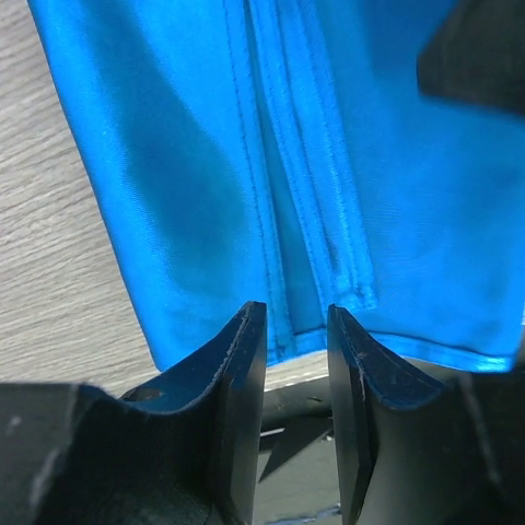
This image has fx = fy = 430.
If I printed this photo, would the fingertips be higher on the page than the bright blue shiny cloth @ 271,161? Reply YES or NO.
NO
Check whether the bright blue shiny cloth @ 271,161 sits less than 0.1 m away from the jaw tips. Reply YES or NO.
YES
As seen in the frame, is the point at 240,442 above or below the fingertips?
below
